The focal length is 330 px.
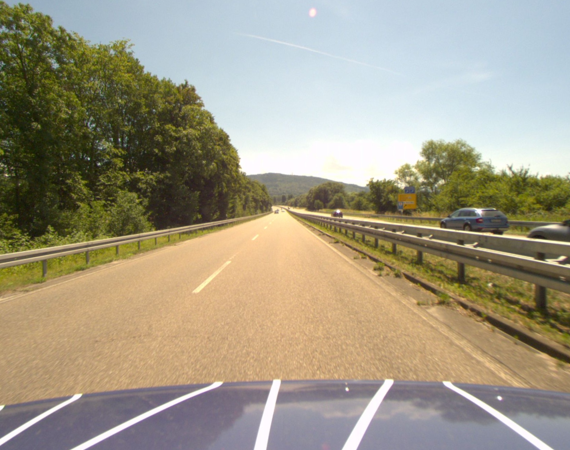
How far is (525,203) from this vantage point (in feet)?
78.2

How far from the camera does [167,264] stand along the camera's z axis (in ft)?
36.8

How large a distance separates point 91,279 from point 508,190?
29.1 metres

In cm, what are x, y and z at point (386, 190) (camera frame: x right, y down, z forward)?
(1938, -670, 6372)

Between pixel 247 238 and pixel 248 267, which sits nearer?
pixel 248 267

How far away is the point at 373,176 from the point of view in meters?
70.2

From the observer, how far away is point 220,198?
43.5 metres

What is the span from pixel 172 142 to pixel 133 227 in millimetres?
13122

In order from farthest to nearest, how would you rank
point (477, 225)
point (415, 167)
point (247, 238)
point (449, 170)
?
1. point (415, 167)
2. point (449, 170)
3. point (247, 238)
4. point (477, 225)

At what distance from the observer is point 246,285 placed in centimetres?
764

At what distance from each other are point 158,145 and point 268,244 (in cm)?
2343

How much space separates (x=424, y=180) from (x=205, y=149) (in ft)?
120

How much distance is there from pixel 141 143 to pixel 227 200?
14.4m

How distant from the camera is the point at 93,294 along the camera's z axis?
7209 mm

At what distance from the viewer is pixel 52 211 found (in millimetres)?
19403

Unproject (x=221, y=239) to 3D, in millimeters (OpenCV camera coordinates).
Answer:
(-4054, 878, 21039)

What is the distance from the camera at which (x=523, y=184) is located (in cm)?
2669

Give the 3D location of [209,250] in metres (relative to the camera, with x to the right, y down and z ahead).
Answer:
(-3.40, 1.15, 14.81)

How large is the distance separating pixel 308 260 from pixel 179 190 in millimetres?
22608

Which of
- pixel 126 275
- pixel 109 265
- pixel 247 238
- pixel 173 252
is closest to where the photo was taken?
pixel 126 275

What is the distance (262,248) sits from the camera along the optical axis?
49.1 ft

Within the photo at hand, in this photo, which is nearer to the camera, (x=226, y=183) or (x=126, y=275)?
(x=126, y=275)
